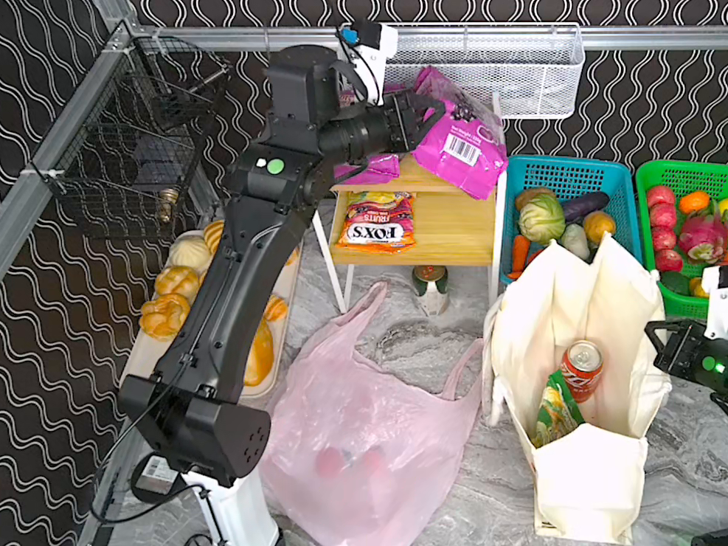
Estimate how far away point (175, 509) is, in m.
0.83
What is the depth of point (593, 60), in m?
1.01
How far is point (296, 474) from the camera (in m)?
0.85
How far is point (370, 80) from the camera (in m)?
0.58
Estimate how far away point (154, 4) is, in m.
0.92
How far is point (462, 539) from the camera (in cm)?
80.6
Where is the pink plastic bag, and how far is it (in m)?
(369, 451), 0.882 m
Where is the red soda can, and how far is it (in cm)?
(583, 360), 86.2 cm
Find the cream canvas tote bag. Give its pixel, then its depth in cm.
(587, 483), 66.5 cm
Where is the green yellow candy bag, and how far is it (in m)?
(559, 413), 0.823 m
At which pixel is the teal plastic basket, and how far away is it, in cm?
(616, 179), 116.6 cm
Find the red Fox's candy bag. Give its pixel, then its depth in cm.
(381, 222), 94.3 cm
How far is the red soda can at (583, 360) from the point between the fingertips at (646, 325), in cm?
15.8
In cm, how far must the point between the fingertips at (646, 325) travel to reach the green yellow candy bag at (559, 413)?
19.6
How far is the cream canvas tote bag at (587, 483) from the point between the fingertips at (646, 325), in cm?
21.7
